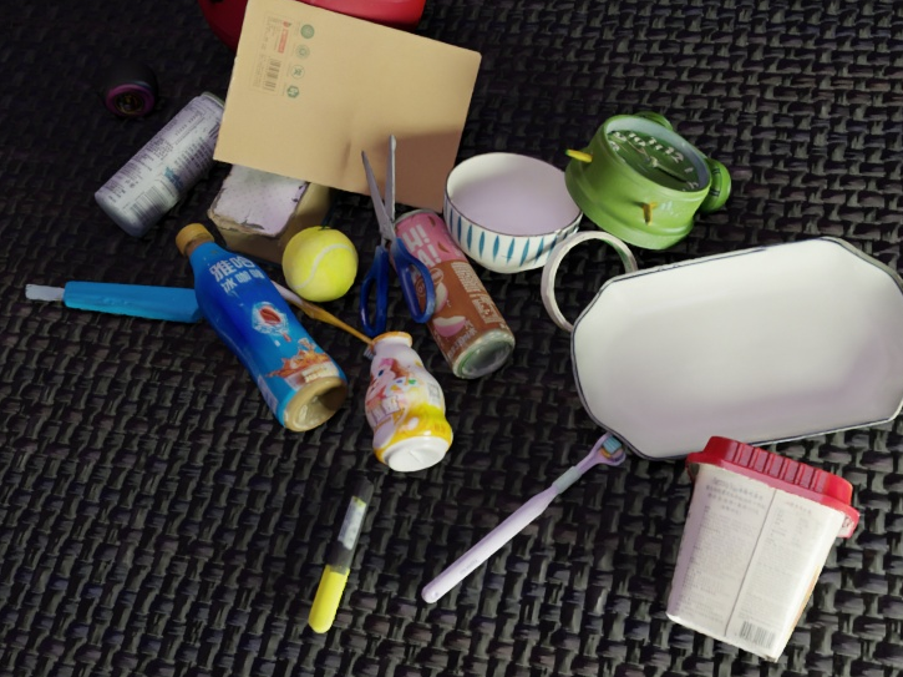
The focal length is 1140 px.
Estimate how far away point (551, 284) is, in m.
0.92
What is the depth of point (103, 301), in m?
1.02
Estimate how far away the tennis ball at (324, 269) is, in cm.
98.3
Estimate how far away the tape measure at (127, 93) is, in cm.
113.7
